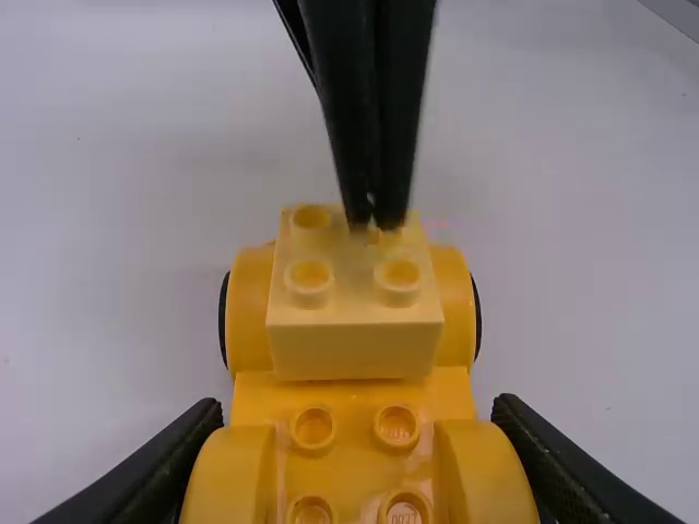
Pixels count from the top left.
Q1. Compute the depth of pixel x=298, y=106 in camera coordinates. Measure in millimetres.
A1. 212 millimetres

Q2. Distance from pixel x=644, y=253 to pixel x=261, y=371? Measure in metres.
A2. 0.140 metres

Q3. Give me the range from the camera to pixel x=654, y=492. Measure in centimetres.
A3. 9.9 centimetres

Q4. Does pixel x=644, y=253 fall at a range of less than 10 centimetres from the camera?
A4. No

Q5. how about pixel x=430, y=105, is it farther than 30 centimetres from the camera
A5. No

